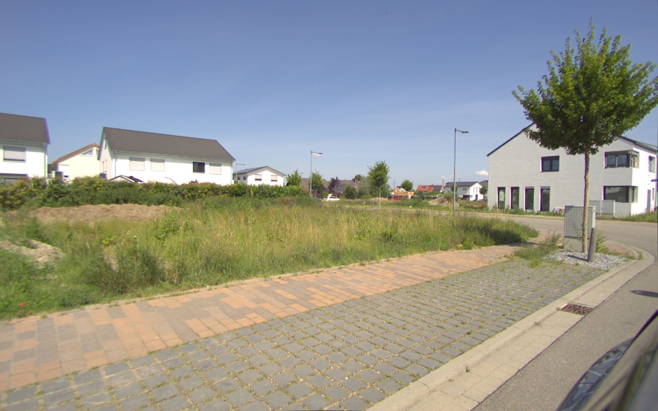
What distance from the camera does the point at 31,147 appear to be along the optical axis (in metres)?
33.1

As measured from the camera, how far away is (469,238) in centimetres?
1065

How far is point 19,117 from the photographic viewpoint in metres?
36.6

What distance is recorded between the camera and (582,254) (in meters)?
9.05

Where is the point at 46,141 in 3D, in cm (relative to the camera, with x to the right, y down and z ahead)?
(-2739, -566, 3346)

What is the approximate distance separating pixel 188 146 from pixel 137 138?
588 cm

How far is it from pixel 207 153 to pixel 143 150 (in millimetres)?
7854

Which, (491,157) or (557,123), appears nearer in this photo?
(557,123)

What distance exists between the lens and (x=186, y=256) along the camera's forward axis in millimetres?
5621

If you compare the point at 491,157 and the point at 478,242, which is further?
the point at 491,157

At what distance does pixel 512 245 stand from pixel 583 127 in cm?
385

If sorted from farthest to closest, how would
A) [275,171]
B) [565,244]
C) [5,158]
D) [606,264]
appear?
[275,171]
[5,158]
[565,244]
[606,264]

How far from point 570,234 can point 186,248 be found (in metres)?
11.6

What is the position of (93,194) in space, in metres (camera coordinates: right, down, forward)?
(-17.40, -0.49, 25.58)

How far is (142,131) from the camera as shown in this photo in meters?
44.8

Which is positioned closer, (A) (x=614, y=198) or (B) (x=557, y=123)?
(B) (x=557, y=123)

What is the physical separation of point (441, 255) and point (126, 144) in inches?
1618

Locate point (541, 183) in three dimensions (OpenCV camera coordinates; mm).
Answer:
(21008, -1723, 32961)

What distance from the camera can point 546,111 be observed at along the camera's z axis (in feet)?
31.1

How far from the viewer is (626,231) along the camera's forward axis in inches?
702

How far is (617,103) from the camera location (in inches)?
384

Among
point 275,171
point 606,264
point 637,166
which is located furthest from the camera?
point 275,171

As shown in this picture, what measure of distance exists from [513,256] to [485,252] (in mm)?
663
